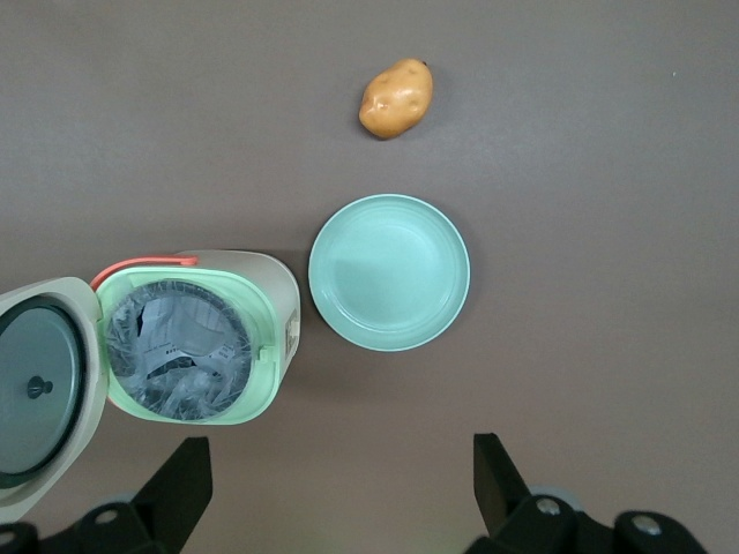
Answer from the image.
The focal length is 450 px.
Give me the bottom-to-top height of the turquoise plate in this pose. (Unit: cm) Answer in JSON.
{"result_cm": 1.7}
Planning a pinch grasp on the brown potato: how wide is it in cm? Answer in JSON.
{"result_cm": 9.0}
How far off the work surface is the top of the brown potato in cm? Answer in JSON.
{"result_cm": 5.5}
